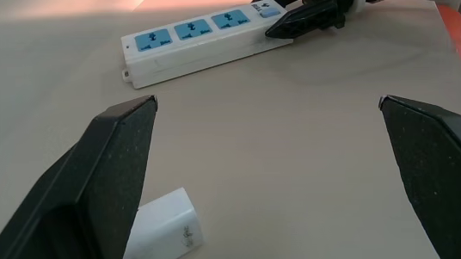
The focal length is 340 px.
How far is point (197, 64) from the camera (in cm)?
36.3
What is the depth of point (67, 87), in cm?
36.9
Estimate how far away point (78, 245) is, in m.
0.063
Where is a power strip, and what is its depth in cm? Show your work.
Location: (162, 54)
Endpoints: (125, 63), (271, 24)
Apparent size = sqrt((271 - 125)^2 + (63 - 24)^2) = 151 px
True size: about 15.7 cm
Distance from the camera = focal length * true size / apparent size = 340 * 15.7 / 151 = 35.4 cm
